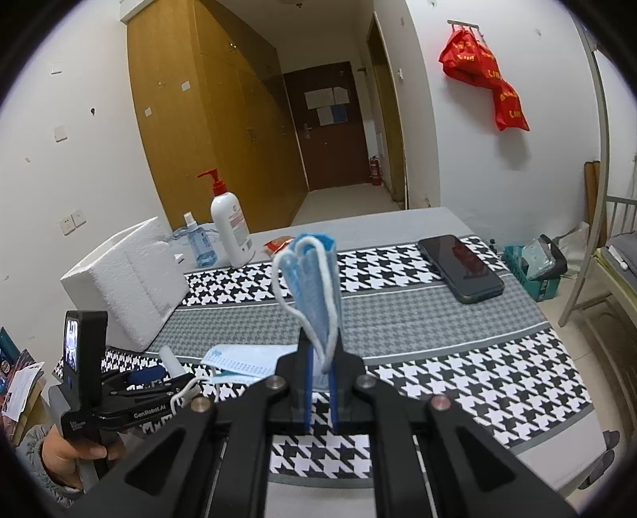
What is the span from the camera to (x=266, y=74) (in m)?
2.184

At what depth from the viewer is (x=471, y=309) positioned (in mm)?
256

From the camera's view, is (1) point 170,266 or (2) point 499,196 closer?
(1) point 170,266

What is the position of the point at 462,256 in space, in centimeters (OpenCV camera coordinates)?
(22.1, -2.2, 32.9)

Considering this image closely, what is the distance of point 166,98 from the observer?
1062 millimetres

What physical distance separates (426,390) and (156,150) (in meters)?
1.907

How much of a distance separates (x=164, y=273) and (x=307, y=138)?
3.716m

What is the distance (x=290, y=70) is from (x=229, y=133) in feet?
8.281

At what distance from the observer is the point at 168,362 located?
0.879ft

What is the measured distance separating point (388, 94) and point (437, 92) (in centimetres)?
154.4

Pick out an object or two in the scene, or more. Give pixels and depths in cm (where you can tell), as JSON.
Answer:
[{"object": "folded blue face mask", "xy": [315, 287], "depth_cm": 9.7}, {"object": "paler mask sheet", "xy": [243, 359]}, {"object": "phone", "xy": [462, 267], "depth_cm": 30.9}, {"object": "green basket", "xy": [534, 275]}]

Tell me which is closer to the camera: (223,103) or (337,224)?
(337,224)

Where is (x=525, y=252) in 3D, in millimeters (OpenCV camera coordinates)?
(1333, -120, 1154)

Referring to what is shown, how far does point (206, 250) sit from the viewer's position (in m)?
0.506

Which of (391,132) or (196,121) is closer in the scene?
(196,121)

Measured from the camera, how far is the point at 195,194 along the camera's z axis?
145.4 centimetres

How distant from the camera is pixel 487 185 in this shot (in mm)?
1101

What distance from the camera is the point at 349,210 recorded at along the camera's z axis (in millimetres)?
2840
